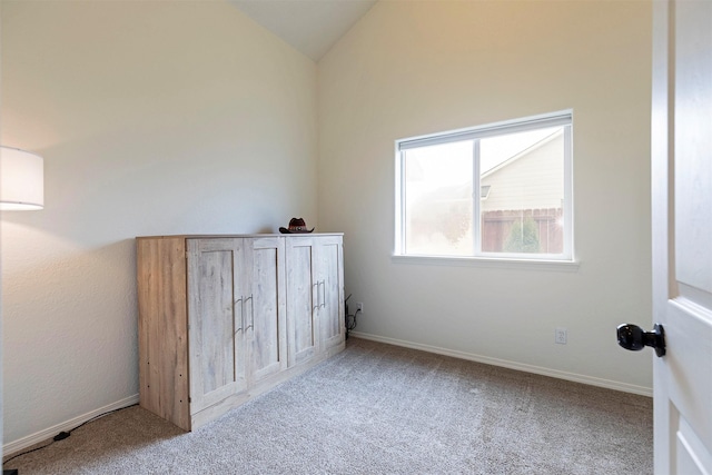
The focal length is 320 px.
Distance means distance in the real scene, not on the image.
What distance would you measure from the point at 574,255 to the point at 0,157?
3293 mm

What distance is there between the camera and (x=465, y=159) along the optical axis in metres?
2.95

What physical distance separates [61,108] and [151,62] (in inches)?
25.9

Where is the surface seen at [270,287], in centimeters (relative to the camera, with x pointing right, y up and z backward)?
(-61, -36, -233)

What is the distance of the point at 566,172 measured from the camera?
248cm

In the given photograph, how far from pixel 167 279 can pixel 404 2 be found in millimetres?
3150

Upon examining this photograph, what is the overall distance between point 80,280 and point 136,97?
47.7 inches

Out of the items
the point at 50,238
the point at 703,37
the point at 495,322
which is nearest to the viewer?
the point at 703,37

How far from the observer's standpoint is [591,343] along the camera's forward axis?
2.34 metres

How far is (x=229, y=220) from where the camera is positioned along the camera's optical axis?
273cm

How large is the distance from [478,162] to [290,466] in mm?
2611

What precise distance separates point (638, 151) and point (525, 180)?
71cm

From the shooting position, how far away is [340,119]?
3.51 metres

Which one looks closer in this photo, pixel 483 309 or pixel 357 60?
pixel 483 309

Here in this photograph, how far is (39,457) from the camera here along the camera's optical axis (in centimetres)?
161

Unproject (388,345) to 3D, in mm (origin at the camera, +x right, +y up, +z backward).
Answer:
(324, -1064, -3186)

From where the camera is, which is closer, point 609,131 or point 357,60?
point 609,131

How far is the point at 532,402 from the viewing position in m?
2.12

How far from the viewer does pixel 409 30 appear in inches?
120

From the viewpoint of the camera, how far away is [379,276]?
10.8 ft

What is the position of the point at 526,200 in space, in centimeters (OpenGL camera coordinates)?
(140, 30, -265)

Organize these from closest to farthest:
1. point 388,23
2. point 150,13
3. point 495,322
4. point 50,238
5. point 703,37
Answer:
point 703,37 → point 50,238 → point 150,13 → point 495,322 → point 388,23

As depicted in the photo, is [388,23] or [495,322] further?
[388,23]
